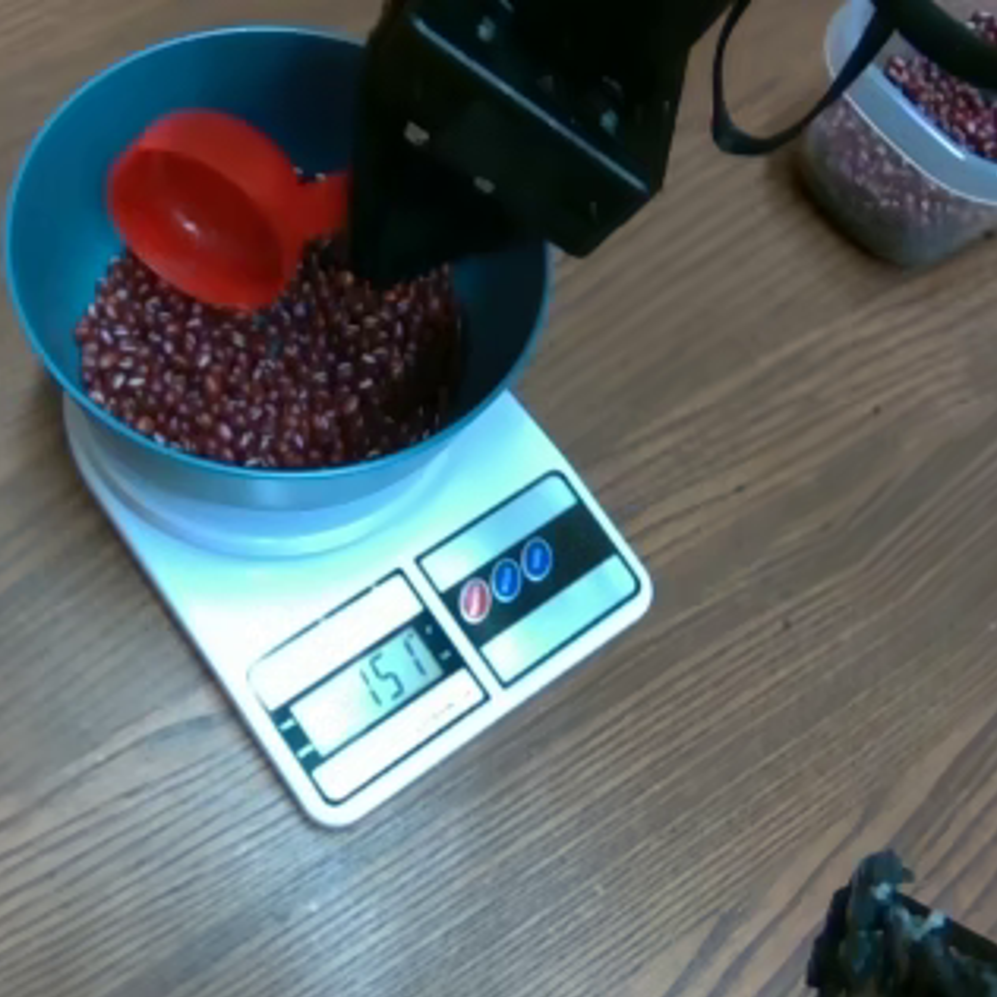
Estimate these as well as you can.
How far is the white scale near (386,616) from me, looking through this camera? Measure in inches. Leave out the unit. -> 14.0
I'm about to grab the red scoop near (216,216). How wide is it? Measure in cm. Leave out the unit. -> 6.3
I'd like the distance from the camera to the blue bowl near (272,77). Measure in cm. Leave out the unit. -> 34.9
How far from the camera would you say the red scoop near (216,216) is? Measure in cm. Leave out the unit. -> 31.9
